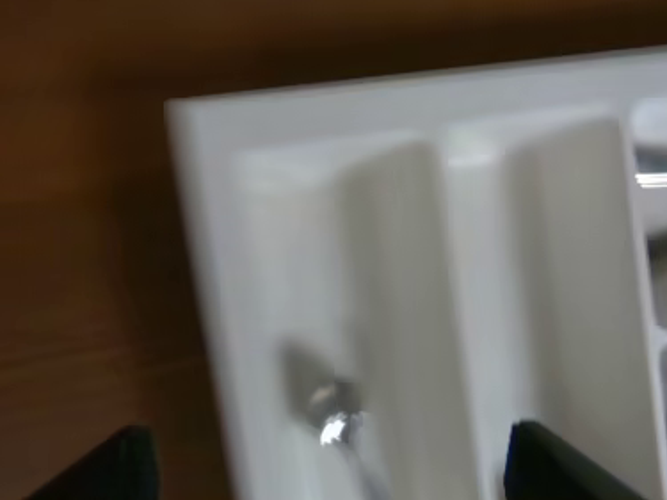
gap fingertips the spoon seen at [337, 415] = 0.170 m.
